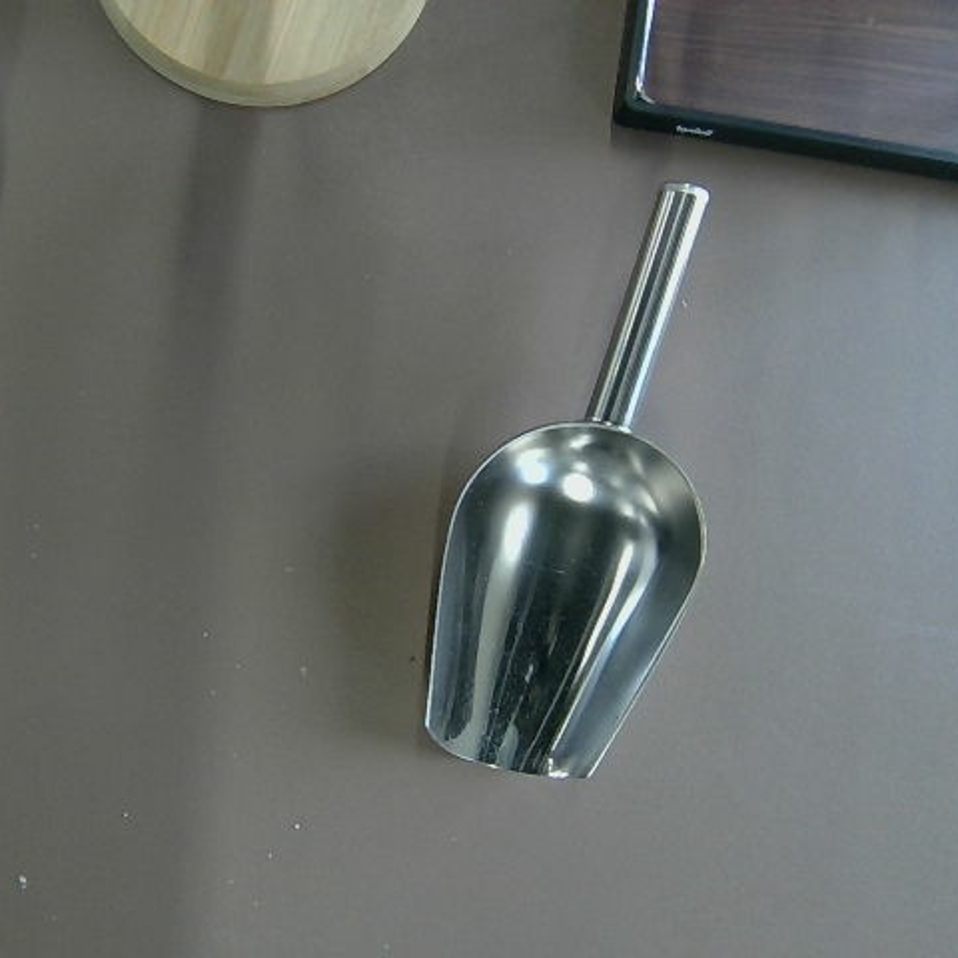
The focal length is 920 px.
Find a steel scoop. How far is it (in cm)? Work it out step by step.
Pixel: (573, 553)
Opposite edges: (514, 439), (703, 533)
Apparent span = sqrt((703 - 514)^2 + (533 - 439)^2) = 211 px
Actual span: about 8.0 cm
Depth = focal length * actual span / apparent span = 920 * 8.0 / 211 = 34.9 cm
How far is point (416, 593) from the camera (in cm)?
38.8
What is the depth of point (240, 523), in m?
0.39
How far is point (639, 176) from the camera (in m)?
0.40
